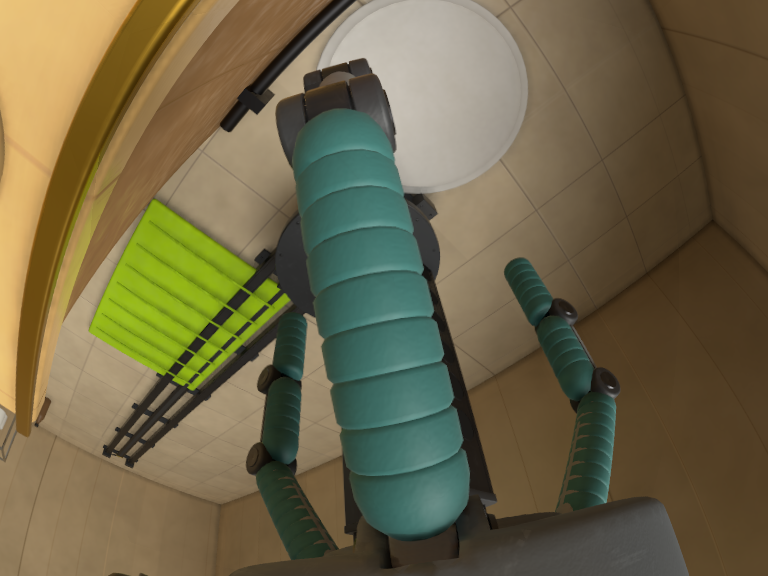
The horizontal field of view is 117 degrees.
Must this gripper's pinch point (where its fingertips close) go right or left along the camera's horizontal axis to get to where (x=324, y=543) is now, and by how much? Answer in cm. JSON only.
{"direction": "left", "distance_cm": 2.1}

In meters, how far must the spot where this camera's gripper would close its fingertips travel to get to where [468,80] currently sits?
0.915

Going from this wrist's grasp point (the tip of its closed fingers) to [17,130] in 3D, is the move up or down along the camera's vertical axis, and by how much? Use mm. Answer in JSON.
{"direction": "up", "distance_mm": 46}

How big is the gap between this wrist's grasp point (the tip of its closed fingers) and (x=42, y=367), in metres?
0.282

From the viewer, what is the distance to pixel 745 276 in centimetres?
104.9

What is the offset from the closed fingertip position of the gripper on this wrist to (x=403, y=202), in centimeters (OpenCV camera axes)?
(0.0, 1.1, -12.3)

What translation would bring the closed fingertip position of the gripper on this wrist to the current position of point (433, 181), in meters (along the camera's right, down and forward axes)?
(0.144, -0.293, 0.904)

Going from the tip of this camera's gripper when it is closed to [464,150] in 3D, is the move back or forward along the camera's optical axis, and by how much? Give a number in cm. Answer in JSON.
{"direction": "forward", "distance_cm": 84.5}

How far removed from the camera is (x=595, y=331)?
1510mm

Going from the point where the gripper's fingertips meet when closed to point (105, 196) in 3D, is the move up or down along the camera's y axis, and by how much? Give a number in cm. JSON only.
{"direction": "up", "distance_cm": 2.3}

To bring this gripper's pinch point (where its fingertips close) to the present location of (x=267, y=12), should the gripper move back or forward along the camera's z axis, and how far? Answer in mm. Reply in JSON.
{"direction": "forward", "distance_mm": 86}

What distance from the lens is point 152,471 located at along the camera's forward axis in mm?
2392

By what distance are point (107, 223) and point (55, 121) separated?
23.4 cm

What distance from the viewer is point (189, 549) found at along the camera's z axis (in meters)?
2.364

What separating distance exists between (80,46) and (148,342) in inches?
63.97

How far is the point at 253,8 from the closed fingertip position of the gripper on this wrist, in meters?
0.210

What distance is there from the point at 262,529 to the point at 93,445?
4.839ft

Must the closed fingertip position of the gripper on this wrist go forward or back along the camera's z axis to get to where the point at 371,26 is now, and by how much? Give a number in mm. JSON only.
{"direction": "forward", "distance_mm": 601}

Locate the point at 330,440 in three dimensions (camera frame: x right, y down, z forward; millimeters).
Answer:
(-316, 901, 2084)

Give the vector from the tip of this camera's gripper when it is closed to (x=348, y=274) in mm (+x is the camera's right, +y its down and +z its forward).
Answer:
(-7, 21, -130)
